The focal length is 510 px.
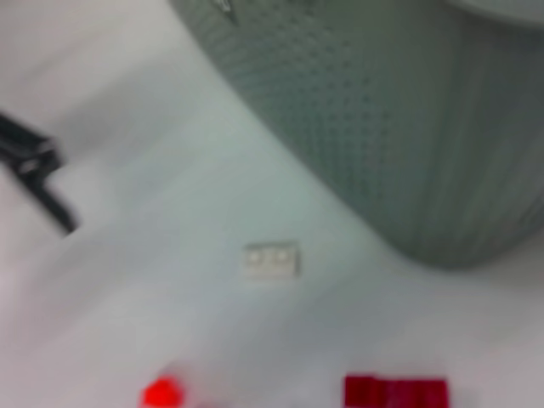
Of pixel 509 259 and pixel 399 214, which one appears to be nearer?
pixel 399 214

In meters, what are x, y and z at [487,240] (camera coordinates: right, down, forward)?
(0.094, 0.015, 0.233)

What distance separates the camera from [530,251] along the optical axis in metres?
0.281

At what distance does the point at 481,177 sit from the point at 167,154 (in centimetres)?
22.4

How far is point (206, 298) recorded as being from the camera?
11.72 inches

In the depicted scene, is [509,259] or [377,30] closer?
[377,30]

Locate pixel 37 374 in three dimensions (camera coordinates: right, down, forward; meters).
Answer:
(-0.135, 0.095, 0.294)

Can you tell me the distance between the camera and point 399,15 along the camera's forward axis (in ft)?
0.463

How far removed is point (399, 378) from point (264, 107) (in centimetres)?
16.6

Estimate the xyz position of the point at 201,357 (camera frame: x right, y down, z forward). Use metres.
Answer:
(-0.041, 0.083, 0.284)

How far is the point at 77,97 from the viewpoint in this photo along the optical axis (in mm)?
381

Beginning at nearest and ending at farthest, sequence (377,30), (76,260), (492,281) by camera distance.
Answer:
(377,30) < (492,281) < (76,260)

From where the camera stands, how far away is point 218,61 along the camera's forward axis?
33.3cm

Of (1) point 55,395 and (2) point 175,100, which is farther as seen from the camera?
(2) point 175,100

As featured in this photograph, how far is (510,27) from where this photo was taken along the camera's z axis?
117 millimetres

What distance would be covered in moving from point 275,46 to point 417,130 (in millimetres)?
84

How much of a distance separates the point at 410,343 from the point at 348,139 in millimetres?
115

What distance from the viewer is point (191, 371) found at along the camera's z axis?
28.1 centimetres

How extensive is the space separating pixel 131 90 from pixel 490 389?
0.979 feet

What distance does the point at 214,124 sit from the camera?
1.151ft

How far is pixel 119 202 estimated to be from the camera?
33.6cm

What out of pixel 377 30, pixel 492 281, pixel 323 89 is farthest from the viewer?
pixel 492 281

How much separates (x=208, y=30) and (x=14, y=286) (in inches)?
7.75
